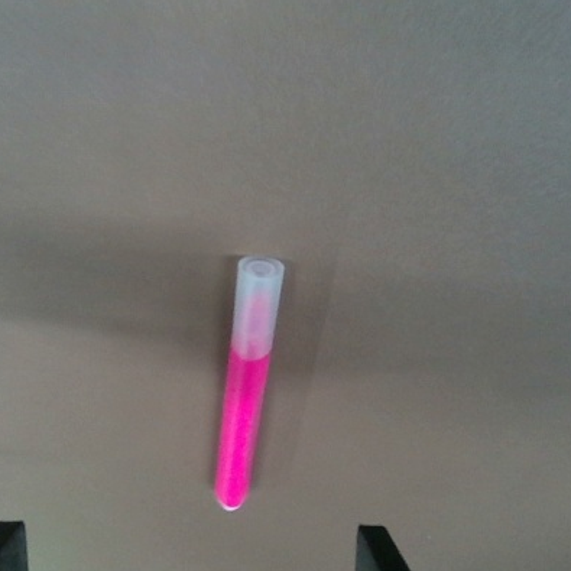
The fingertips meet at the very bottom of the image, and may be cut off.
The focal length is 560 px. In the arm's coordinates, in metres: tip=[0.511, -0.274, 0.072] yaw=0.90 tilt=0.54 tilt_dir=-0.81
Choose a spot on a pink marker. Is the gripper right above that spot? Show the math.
Pink marker: pixel (245, 408)
Spot straight below the gripper: (215, 387)
Gap right in the image ≈ 0.012 m
Gap up in the image ≈ -0.003 m
Image right, in the arm's axes = (cos(yaw), sin(yaw)) = (cos(0.90), sin(0.90)) = (0.622, 0.783)
Image up, in the arm's axes = (-sin(yaw), cos(yaw)) = (-0.783, 0.622)
Move = gap right · image right + gap up · image up = 0.012 · (0.622, 0.783) + (-0.003) · (-0.783, 0.622) = (0.010, 0.008) m
Target = tip + move = (0.511, -0.274) + (0.010, 0.008) = (0.521, -0.266) m
Distance to move = √(0.010² + 0.008²) = 0.013 m
Lined up (within 0.02 m)? 0.013 < 0.02, so yes
